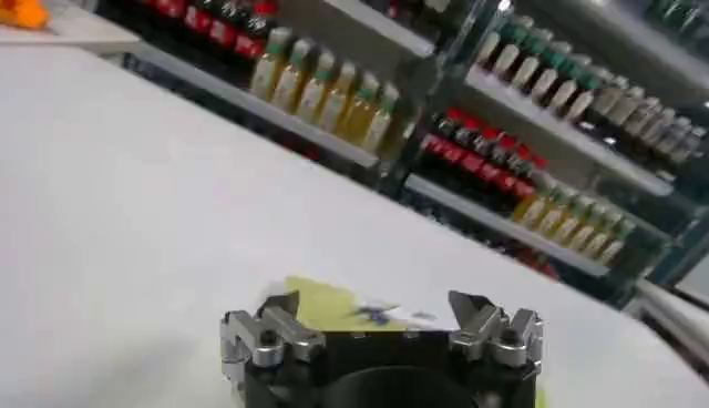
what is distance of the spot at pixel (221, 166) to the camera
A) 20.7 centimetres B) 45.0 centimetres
B) 45.0 centimetres
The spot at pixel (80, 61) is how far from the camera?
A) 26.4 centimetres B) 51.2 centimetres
B) 51.2 centimetres
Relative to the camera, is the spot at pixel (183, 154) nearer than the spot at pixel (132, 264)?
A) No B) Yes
A) No
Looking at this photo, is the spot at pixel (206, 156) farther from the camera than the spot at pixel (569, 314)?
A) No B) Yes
A) No
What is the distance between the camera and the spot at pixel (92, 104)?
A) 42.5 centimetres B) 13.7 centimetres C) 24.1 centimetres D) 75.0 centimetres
A) 42.5 centimetres
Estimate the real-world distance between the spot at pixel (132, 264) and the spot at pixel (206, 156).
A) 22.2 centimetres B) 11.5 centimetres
A) 22.2 centimetres
